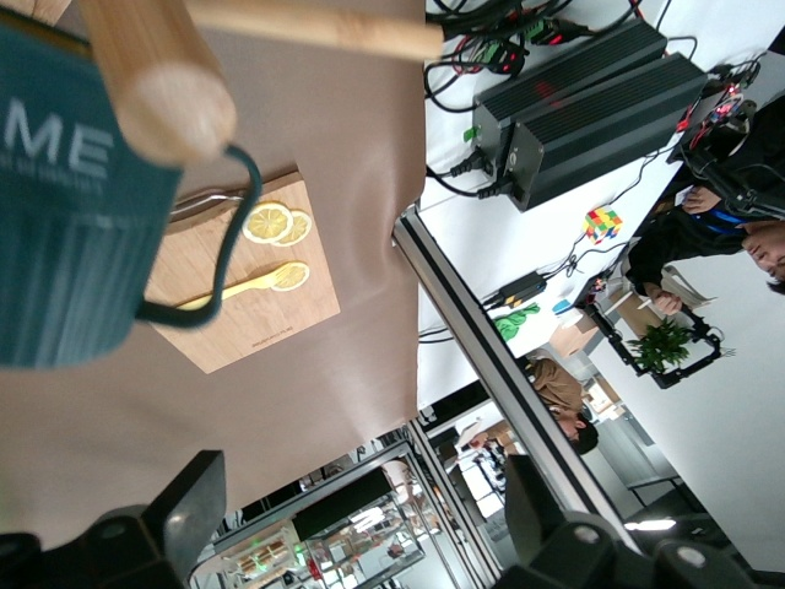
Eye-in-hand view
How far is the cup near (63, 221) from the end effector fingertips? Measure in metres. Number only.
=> 0.121
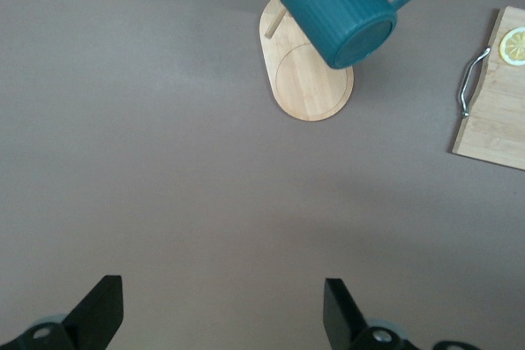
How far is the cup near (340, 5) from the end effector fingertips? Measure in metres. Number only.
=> 0.275
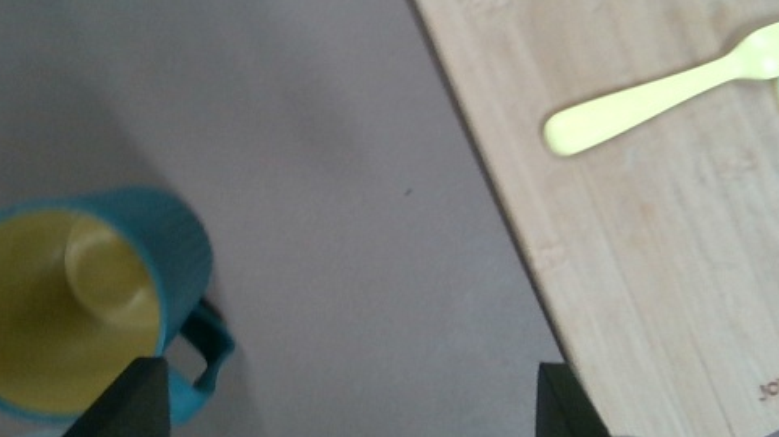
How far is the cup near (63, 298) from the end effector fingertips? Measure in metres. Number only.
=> 0.209
